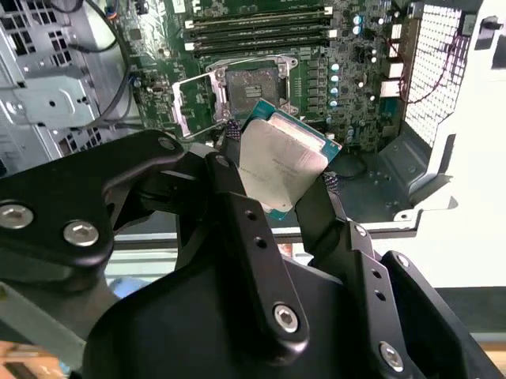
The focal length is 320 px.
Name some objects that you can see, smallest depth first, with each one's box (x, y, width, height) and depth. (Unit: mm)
green computer motherboard: [119, 0, 278, 152]; 352 mm
metal CPU socket: [226, 68, 54, 46]; 361 mm

